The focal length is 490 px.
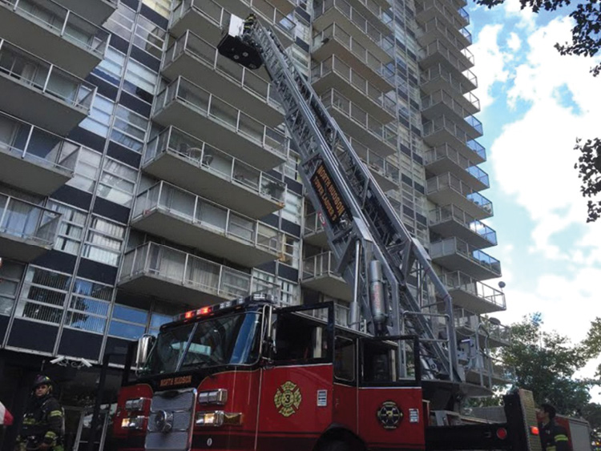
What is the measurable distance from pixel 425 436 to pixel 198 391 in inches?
118

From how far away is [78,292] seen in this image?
1577 centimetres

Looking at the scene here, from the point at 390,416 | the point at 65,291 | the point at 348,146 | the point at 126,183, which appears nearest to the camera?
the point at 390,416

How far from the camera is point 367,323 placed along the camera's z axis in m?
8.97

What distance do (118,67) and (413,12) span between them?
2850 centimetres

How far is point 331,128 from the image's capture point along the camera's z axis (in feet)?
40.8

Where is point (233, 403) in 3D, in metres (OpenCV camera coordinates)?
(-0.80, 2.13, 5.92)

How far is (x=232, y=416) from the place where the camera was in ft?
19.2

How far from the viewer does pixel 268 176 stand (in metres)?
22.7

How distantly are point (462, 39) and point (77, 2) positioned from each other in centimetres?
3293

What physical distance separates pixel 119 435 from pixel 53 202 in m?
11.1

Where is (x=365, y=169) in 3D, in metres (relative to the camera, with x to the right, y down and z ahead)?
(1.47, -1.27, 11.15)

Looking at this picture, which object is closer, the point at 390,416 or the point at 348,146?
the point at 390,416

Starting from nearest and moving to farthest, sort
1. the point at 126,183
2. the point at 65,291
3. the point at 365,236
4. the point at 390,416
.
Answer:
the point at 390,416, the point at 365,236, the point at 65,291, the point at 126,183

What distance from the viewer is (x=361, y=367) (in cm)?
705

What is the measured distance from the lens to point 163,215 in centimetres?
1692

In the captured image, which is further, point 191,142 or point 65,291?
point 191,142

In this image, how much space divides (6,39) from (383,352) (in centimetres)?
1615

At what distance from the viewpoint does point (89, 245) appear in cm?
1652

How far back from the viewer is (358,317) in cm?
876

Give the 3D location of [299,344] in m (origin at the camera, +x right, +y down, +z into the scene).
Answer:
(-0.02, 1.61, 6.71)

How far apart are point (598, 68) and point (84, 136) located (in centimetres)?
1578

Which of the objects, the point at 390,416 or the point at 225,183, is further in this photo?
the point at 225,183
